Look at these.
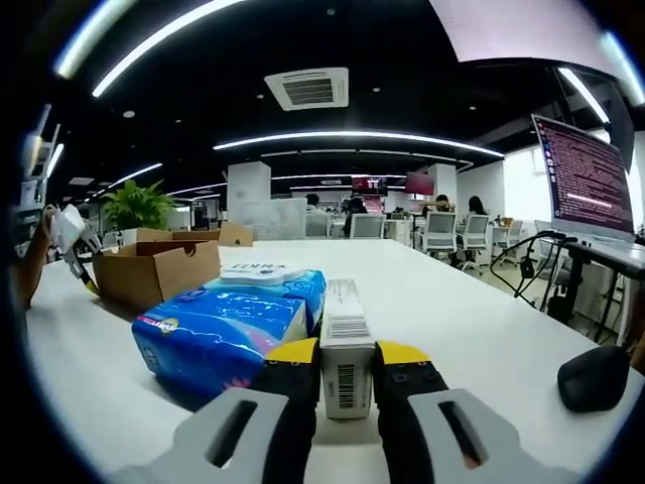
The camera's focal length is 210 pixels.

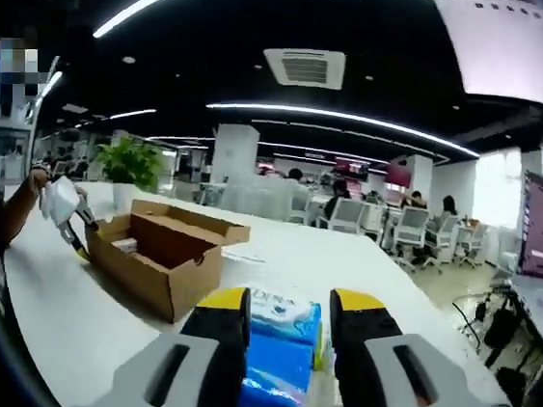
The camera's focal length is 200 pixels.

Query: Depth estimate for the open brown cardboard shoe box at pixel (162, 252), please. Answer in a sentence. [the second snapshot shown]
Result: The open brown cardboard shoe box at pixel (162, 252) sits 416 mm from the camera.
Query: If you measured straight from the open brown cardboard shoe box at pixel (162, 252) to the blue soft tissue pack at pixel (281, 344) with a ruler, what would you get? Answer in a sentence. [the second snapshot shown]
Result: The blue soft tissue pack at pixel (281, 344) lies at a distance from the open brown cardboard shoe box at pixel (162, 252) of about 352 mm.
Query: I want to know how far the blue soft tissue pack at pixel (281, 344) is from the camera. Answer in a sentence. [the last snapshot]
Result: From where the picture was taken, the blue soft tissue pack at pixel (281, 344) is about 186 mm away.
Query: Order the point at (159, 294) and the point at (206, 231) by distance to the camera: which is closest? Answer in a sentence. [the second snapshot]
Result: In the depth comparison of the point at (159, 294) and the point at (206, 231), the closer one is the point at (159, 294).
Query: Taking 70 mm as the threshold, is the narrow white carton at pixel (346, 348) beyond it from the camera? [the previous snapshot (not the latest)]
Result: Yes.
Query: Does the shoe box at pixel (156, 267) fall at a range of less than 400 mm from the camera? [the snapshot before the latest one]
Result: Yes.
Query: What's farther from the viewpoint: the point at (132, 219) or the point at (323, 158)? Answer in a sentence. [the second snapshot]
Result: For the point at (132, 219) versus the point at (323, 158), the deeper object is the point at (323, 158).
